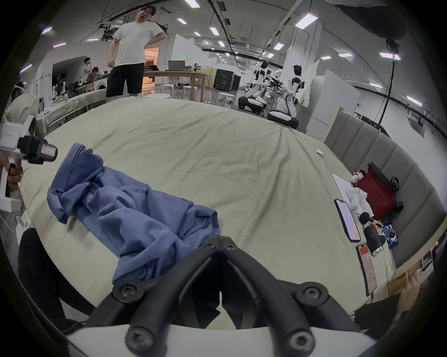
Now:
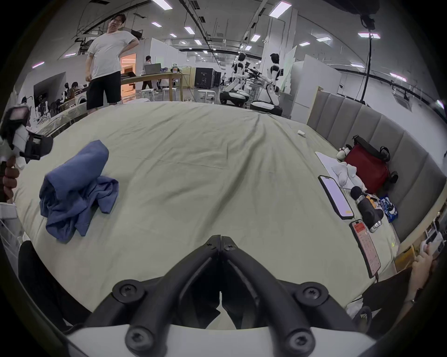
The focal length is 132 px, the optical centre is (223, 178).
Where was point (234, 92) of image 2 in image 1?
[252, 99]
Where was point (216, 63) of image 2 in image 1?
[236, 67]
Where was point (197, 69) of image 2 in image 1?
[217, 70]
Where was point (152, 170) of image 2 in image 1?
[187, 177]
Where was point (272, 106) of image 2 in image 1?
[290, 117]
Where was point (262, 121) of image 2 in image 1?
[285, 136]
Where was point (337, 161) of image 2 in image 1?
[351, 186]
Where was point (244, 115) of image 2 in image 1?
[268, 127]
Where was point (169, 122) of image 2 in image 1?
[197, 125]
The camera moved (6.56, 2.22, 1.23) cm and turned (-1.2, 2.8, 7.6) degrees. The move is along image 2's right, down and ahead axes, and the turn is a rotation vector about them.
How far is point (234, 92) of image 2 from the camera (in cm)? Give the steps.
Match in image 1: (252, 99)
Lens distortion: too large to triangulate
Depth ≈ 312.1 cm
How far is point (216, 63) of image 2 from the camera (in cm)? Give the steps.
Match in image 1: (236, 67)
Lens distortion: too large to triangulate
Depth ≈ 554.0 cm
